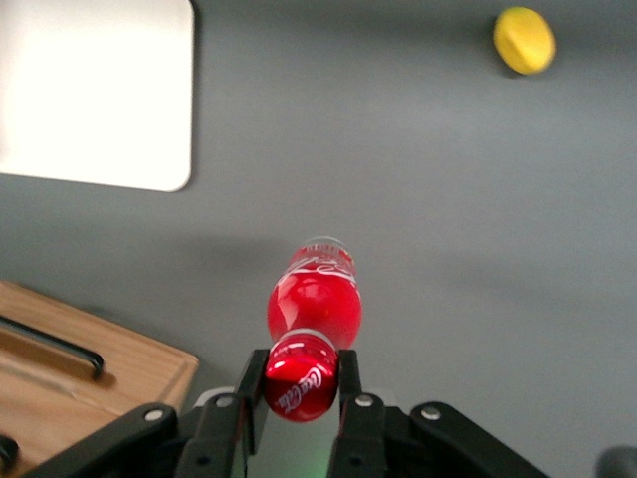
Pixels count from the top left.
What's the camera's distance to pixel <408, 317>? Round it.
Approximately 0.61 m.
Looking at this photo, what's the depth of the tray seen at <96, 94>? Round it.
About 0.52 m from the camera.
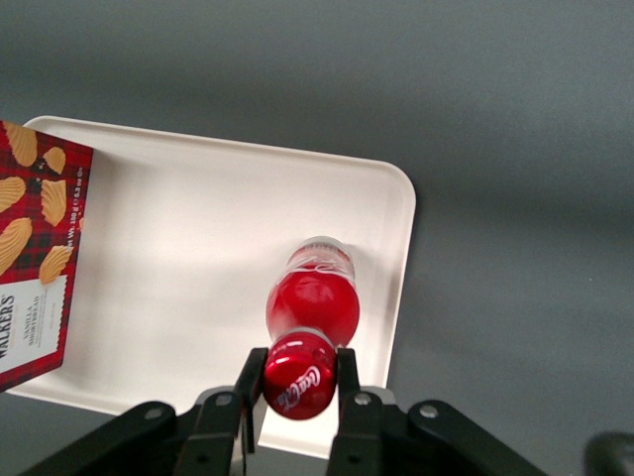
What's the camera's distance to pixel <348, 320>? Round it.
Approximately 0.19 m.
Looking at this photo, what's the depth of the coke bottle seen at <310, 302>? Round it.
About 0.18 m from the camera.
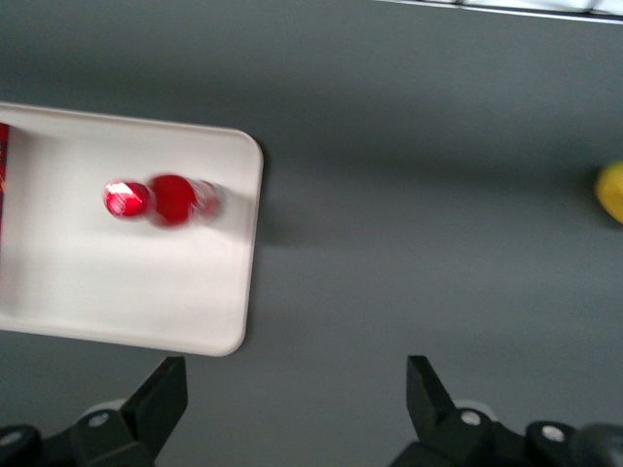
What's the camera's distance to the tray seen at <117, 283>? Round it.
Approximately 0.45 m.
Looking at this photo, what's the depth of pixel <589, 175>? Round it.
About 0.45 m from the camera.
